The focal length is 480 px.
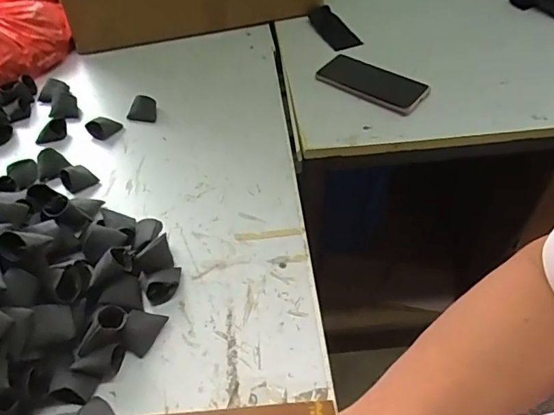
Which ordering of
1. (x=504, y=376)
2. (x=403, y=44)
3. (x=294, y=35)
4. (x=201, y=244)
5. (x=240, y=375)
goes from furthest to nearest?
(x=403, y=44) > (x=294, y=35) > (x=201, y=244) > (x=240, y=375) > (x=504, y=376)

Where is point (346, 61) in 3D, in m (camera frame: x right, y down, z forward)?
(0.106, -0.223, 0.733)

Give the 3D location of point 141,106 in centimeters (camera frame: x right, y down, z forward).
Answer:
(-19.6, -14.5, 69.3)

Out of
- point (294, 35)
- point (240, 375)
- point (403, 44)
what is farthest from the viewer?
point (403, 44)

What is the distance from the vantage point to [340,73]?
0.724m

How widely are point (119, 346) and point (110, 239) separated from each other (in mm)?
121

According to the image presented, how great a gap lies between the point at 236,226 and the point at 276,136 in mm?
173

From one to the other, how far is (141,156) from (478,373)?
19.97 inches

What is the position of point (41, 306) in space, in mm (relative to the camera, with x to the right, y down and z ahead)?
(-215, 90, 439)

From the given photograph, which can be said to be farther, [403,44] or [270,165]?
[403,44]

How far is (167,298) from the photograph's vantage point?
0.502m

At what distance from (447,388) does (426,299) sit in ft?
2.998

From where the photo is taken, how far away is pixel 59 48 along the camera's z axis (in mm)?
802

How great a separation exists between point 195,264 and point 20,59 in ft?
1.608

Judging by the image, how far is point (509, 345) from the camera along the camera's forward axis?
0.273 meters

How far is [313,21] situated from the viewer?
838 mm

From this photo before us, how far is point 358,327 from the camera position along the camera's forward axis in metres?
1.142

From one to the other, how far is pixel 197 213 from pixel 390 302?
0.690m

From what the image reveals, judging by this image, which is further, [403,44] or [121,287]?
[403,44]

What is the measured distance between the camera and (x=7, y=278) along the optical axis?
1.471 feet

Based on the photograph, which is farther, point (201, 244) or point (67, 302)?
point (201, 244)

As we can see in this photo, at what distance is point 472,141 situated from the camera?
666 millimetres

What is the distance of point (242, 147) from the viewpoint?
2.334 feet
